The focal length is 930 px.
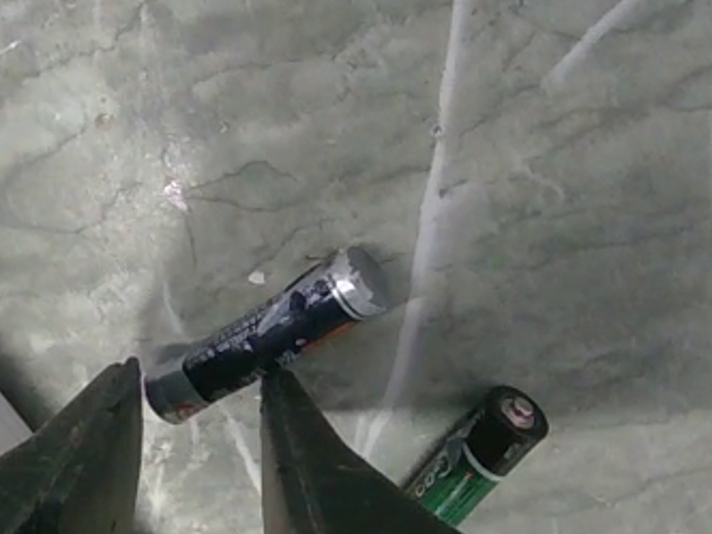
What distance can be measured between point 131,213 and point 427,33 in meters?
0.05

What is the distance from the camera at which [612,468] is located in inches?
5.94

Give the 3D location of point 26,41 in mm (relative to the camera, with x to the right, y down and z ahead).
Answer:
(-46, -32, 125)

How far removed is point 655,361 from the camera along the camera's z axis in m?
0.14

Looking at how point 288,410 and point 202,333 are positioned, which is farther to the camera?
point 202,333

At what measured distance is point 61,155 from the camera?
0.13 metres

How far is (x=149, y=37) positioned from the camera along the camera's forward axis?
0.12m

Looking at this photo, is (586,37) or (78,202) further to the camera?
(78,202)

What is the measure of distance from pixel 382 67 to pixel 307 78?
10 millimetres

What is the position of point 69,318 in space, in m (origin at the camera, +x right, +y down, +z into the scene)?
(-0.047, 0.008, 0.149)

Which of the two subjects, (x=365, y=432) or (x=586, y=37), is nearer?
(x=586, y=37)

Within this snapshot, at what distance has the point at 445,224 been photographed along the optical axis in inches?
5.21

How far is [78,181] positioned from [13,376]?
0.140ft

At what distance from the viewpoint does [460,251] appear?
0.441ft

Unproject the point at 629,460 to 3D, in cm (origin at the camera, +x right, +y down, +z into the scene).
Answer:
(4.1, 3.0, 14.9)

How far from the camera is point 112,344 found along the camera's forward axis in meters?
0.15

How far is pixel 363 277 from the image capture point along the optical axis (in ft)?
0.44

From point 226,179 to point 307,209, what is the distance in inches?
0.49

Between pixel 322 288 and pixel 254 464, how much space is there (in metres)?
0.04

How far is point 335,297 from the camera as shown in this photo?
134 millimetres

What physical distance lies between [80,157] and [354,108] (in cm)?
4.1
